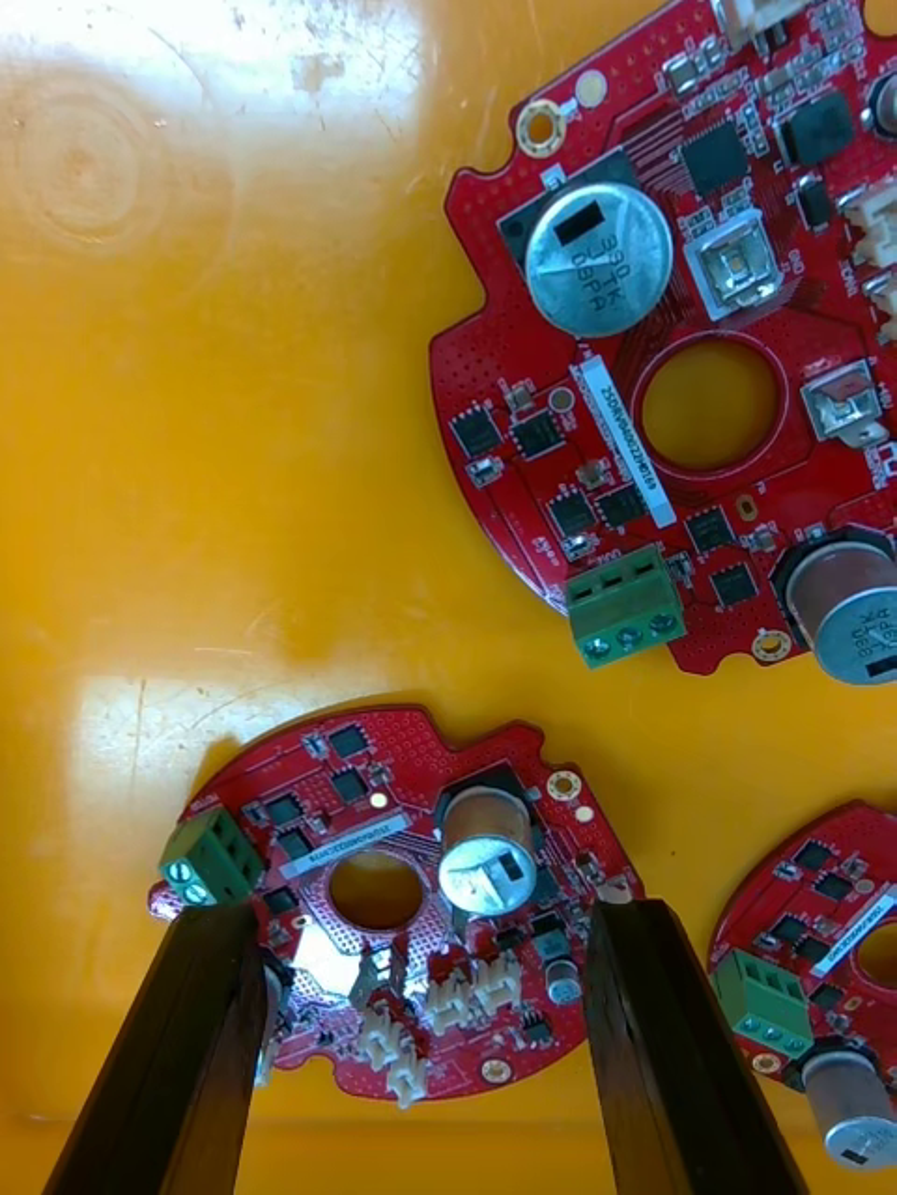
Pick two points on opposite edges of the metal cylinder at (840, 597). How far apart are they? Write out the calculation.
True span ≈ 2.0 cm
Endpoints: (840, 542), (840, 680)
Span in pixels = 680 - 542 = 138 px
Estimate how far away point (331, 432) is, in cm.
11.0
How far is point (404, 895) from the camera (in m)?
0.146
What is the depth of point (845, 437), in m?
0.100
